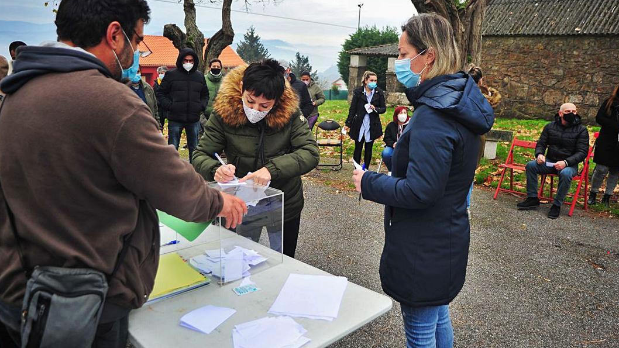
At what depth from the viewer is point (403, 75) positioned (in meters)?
2.07

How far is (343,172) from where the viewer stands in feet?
27.2

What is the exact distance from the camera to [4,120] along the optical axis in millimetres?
1285

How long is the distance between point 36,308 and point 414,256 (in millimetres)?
1406

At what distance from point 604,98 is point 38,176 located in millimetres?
17827

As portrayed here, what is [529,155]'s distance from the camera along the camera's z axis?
890 centimetres

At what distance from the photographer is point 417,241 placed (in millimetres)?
1946

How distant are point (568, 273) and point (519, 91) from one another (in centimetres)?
1446

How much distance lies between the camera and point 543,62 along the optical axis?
1644 cm

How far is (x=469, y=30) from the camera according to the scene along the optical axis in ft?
26.0

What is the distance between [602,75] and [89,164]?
18022 mm

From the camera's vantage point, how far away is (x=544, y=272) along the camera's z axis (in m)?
4.27

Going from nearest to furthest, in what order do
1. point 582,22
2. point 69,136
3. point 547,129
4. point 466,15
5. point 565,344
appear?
1. point 69,136
2. point 565,344
3. point 547,129
4. point 466,15
5. point 582,22

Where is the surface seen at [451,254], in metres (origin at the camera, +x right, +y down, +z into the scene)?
(0.62, 0.35, 1.97)

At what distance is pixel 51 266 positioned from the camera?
4.26ft

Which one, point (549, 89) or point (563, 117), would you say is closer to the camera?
point (563, 117)

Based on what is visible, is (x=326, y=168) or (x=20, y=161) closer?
(x=20, y=161)

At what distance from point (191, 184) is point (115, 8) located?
0.60 m

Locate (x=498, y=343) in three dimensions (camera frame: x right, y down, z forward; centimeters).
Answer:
(131, 117, 310)

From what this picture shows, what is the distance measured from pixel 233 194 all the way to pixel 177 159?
101 centimetres

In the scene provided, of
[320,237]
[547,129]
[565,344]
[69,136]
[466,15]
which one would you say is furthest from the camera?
[466,15]

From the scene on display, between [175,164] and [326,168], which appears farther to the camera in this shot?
[326,168]

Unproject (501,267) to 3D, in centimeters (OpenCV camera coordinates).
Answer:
(187, 91, 437)
